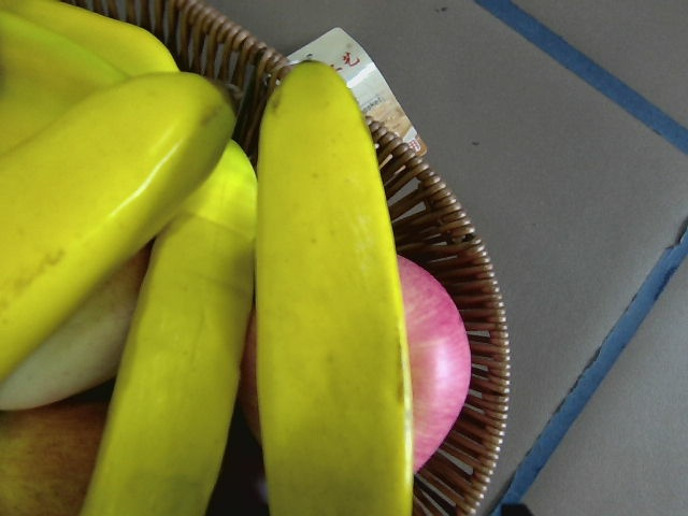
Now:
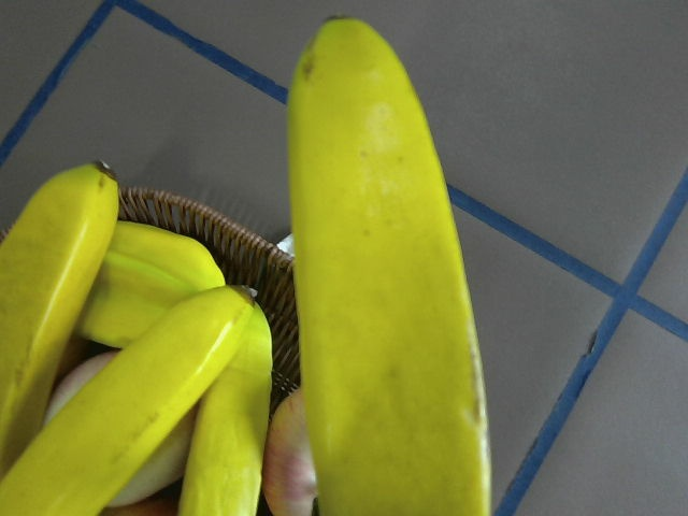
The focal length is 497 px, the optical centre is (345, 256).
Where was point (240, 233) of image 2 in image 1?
[216, 24]
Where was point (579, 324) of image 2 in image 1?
[668, 205]
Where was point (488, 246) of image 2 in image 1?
[559, 93]
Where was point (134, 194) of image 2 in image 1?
out of view
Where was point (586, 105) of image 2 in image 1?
out of view
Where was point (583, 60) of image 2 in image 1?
out of view
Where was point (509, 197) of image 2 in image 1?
[592, 27]
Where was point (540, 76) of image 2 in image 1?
out of view
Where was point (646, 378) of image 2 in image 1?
out of view
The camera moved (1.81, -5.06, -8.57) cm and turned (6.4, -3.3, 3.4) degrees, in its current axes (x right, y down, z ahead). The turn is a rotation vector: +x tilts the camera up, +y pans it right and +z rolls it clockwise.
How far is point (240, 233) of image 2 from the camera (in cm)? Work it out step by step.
Match in image 1: (216, 24)
Lens distortion: small
Corrected for the turn = (216, 24) rotated by (-6.4, 3.3, -3.4) degrees = (240, 98)
Shift in y = 98 - 233 = -135 px
Pixels from centre = 98 - 256 = -158 px
Depth = (focal length · move down - pixels from centre · move ahead) / shift = (497 · (-5.06) - (-158) · (-8.57)) / (-135) = (-2514.82 - 1354.06) / (-135) = -3868.88 / (-135) = 28.7 cm
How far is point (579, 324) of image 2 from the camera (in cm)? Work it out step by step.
Match in image 1: (668, 205)
Lens distortion: small
Corrected for the turn = (668, 205) rotated by (-6.4, 3.3, -3.4) degrees = (706, 239)
Shift in x = 706 - 579 = 127 px
Pixels from centre = 706 - 345 = 361 px
Depth = (focal length · move right - pixels from centre · move ahead) / shift = (497 · 1.81 - 361 · (-8.57)) / 127 = (899.57 - (-3093.77)) / 127 = 3993.34 / 127 = 31.4 cm
